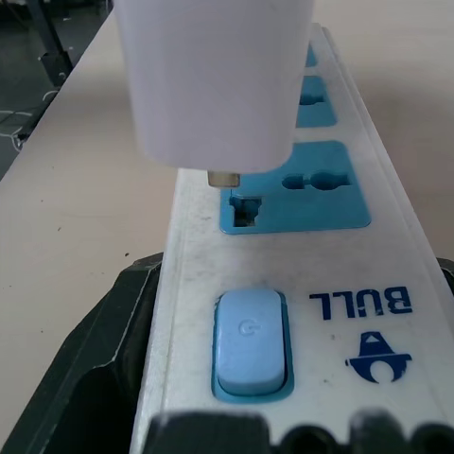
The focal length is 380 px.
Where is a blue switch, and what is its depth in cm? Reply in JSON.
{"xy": [247, 340], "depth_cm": 6.3}
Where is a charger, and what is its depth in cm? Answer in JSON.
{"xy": [214, 76], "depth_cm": 5.5}
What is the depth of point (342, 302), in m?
0.068
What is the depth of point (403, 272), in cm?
7.1
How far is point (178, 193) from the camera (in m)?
0.088
